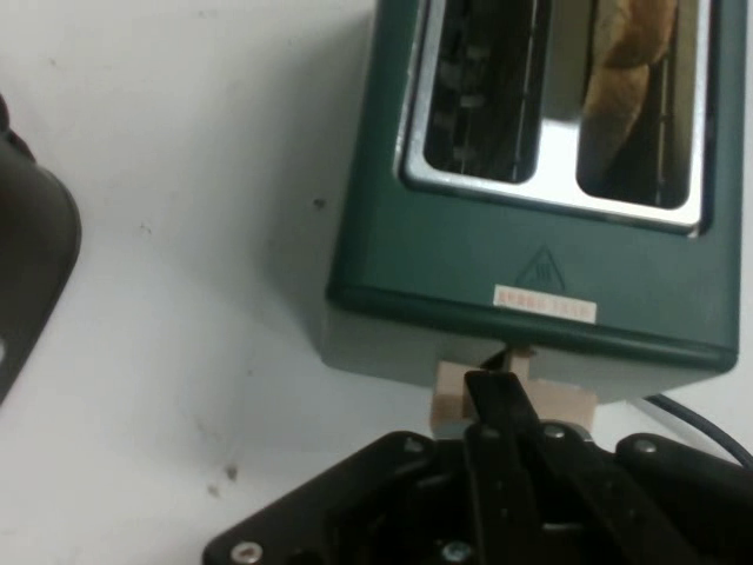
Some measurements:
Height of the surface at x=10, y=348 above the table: 2.2 cm
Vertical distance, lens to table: 36.0 cm
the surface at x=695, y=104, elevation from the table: 15.9 cm
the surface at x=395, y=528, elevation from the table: 22.5 cm
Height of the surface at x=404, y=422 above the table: 0.0 cm
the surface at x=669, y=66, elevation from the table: 15.0 cm
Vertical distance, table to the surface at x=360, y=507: 23.6 cm
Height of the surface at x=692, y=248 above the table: 16.0 cm
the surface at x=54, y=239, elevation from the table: 3.0 cm
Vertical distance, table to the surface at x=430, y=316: 15.6 cm
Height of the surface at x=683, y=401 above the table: 0.0 cm
